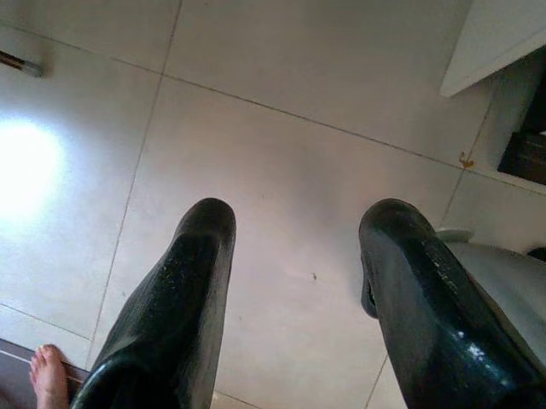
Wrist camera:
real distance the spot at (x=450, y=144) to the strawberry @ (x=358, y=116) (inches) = Not found
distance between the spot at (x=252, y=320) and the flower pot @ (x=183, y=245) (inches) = Flower pot not found
